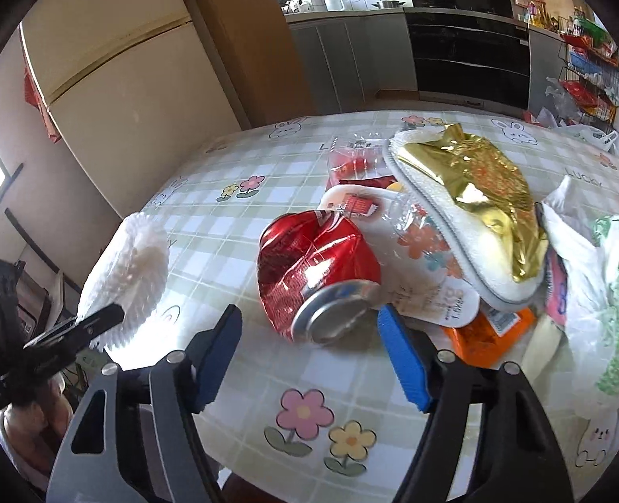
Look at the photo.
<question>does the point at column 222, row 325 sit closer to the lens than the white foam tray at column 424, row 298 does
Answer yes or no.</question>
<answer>yes</answer>
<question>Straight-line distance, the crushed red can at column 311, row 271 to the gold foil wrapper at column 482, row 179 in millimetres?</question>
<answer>126 millimeters</answer>
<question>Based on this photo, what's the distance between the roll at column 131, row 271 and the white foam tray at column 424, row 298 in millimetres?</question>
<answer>223 millimeters</answer>
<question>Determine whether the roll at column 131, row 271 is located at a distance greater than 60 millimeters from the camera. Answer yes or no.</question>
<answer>yes</answer>
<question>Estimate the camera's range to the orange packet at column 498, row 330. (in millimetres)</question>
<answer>136 millimeters</answer>
